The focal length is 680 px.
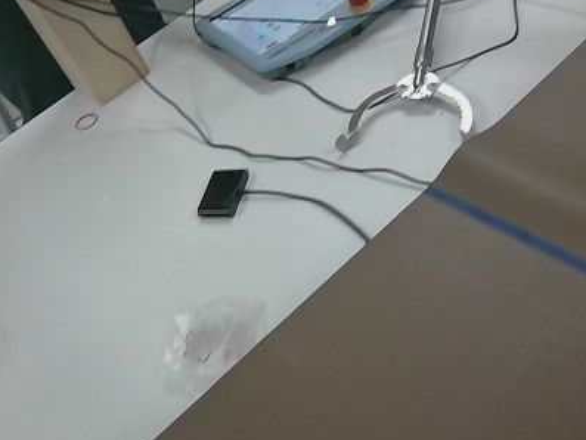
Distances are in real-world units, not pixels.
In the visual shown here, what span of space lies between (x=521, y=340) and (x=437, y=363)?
59mm

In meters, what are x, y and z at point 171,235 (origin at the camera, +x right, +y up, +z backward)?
(-0.144, -0.018, -0.816)

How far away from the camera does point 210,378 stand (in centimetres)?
66.7

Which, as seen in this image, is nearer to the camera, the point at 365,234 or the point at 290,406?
the point at 290,406

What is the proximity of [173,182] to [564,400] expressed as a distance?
0.58 meters

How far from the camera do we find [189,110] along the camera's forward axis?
0.98m

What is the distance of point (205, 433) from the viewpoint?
482mm

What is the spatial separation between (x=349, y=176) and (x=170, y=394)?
0.31m

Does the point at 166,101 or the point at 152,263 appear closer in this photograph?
the point at 152,263

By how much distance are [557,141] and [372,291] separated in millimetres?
207

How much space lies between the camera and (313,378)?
0.49 meters

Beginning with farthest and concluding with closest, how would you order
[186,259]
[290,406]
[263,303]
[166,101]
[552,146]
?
[166,101], [186,259], [263,303], [552,146], [290,406]

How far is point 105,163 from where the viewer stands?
95.2cm

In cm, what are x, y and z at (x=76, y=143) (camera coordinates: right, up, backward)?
(-31.7, 11.1, -100.7)

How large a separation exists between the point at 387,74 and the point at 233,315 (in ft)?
1.27

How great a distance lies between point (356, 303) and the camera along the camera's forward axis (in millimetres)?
520

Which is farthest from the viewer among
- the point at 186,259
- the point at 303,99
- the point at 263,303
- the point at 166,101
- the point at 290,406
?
the point at 166,101

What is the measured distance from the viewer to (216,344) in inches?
27.17

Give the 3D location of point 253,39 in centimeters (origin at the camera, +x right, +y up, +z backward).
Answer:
(-5.7, 25.9, -98.0)

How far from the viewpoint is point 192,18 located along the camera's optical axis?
1.06 m

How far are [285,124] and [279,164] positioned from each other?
74mm

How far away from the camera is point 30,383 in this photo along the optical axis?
0.73m
